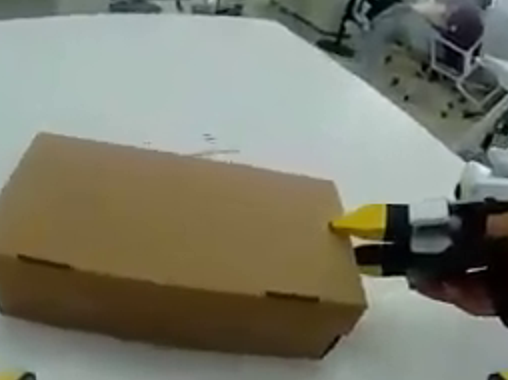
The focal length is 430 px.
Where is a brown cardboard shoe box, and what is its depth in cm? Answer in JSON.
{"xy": [171, 247], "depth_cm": 30.9}
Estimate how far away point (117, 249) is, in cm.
29.5
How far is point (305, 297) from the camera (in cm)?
30.2
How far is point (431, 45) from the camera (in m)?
2.931
